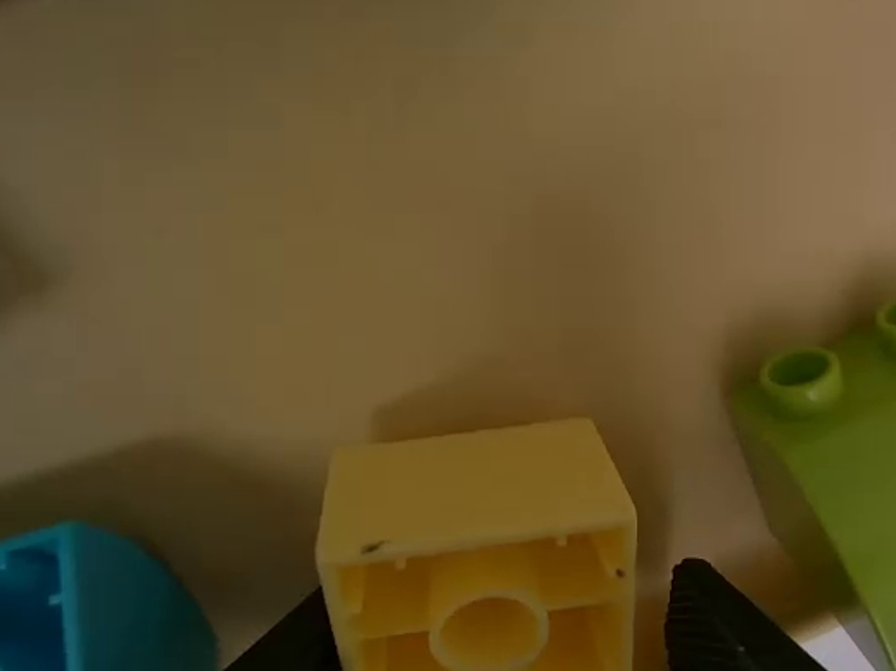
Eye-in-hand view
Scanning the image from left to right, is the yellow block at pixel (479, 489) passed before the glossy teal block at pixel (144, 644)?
no
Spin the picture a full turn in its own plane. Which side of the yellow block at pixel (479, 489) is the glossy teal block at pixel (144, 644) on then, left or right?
left
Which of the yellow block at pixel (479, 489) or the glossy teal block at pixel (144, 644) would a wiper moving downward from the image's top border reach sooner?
the yellow block
